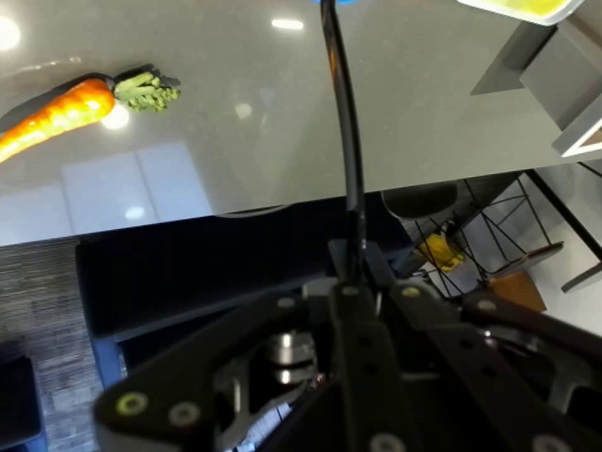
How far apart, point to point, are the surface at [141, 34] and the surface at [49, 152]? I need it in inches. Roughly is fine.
approx. 7 in
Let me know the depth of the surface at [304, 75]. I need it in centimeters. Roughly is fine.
approx. 60 cm
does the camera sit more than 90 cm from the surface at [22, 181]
no
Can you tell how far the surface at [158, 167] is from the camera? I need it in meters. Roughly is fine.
approx. 0.62 m
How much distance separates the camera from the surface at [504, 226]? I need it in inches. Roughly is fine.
approx. 156 in
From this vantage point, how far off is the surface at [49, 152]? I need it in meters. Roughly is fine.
approx. 0.52 m
